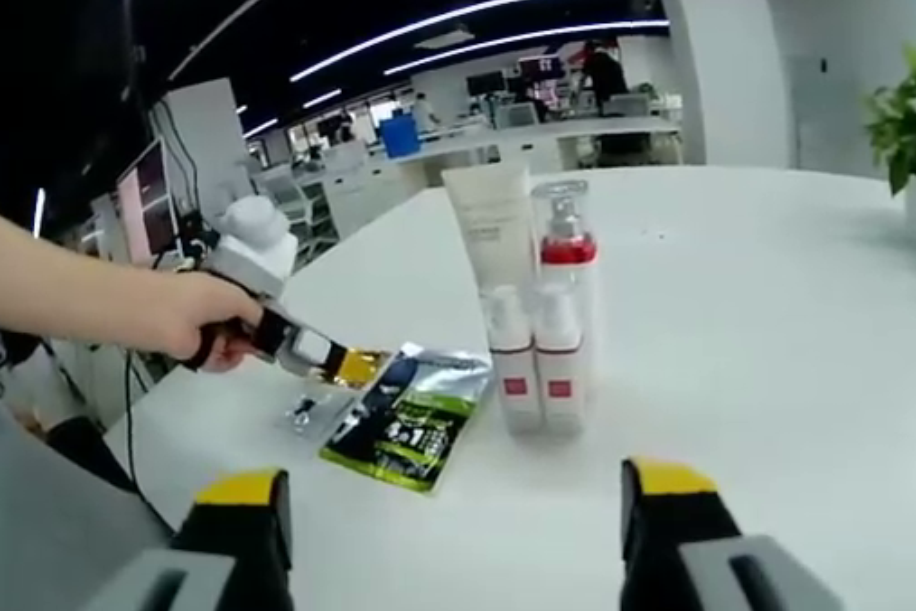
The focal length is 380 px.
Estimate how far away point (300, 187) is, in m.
3.175
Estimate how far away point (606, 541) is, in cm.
17.8
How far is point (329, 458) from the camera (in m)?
0.290
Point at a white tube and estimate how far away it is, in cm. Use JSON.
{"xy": [486, 194], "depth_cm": 24.7}
